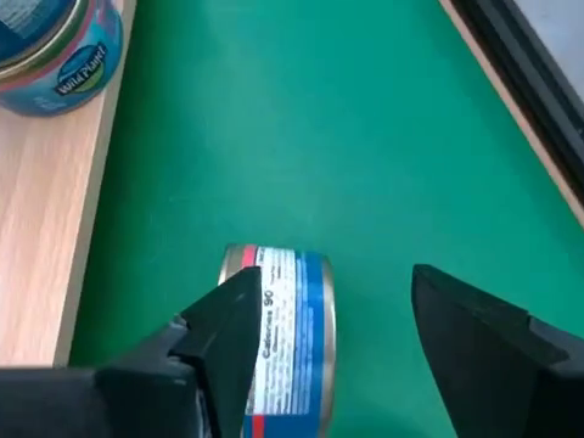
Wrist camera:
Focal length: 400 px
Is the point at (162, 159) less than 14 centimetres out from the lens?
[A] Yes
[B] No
B
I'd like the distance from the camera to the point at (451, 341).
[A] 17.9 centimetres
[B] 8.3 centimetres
B
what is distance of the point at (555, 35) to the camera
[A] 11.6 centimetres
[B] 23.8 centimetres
B
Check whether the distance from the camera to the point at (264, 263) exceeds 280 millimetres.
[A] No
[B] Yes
A
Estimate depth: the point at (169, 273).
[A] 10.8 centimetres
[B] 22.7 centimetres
B
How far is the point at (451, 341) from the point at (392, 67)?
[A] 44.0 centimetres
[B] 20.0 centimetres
B
